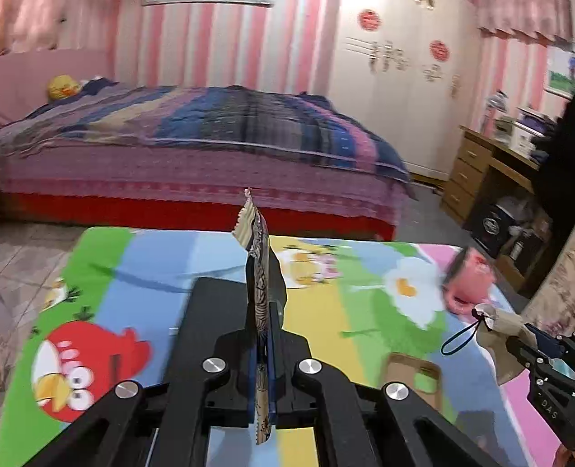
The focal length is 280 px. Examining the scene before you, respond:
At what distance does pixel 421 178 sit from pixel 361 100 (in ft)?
3.309

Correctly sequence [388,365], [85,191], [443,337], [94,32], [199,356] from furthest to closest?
[94,32] > [85,191] > [443,337] > [388,365] > [199,356]

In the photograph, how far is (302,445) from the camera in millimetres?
181

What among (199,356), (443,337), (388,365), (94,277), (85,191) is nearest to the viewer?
(199,356)

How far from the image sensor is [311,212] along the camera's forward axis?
1.096 m

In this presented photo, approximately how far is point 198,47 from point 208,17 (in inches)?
13.59

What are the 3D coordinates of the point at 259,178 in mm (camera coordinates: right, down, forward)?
(-102, -201, 1007)

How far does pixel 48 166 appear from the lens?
83.1 cm

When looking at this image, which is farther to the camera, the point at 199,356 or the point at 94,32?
the point at 94,32

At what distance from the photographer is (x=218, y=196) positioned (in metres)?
1.022

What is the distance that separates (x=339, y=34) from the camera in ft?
6.028

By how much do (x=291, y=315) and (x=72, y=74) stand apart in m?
2.584

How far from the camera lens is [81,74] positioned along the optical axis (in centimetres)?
164.7

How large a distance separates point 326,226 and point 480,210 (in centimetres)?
146.8

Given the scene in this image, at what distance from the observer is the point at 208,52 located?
7.492 ft

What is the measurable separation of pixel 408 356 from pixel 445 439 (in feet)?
0.826

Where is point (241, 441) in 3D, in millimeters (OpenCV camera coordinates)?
(-33, 167, 176)

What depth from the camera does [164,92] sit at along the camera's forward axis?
5.621 feet

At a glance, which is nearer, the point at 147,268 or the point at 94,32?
the point at 147,268

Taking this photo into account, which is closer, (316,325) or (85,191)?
(316,325)

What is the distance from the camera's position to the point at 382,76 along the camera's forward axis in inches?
80.71

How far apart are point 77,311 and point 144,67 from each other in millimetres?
2956

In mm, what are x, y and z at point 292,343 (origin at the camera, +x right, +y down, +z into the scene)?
(2, 38, 92)
